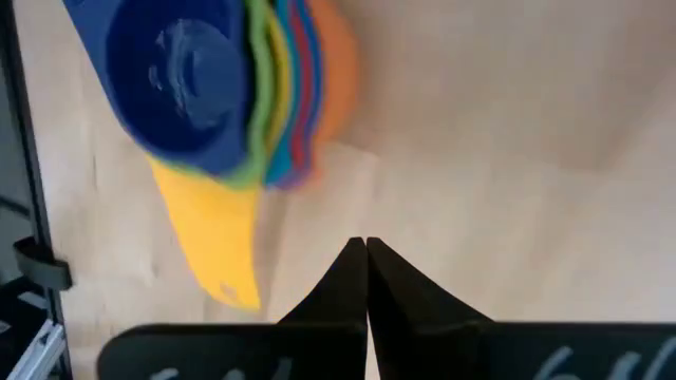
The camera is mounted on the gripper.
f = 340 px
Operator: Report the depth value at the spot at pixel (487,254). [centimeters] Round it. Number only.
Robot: 17
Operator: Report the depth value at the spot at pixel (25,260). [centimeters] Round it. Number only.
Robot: 28
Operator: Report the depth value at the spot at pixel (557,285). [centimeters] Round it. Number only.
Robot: 16
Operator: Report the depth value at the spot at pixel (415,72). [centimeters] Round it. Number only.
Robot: 15
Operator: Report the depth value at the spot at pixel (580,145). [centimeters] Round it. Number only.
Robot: 14
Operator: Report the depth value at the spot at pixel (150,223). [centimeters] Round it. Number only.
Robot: 23
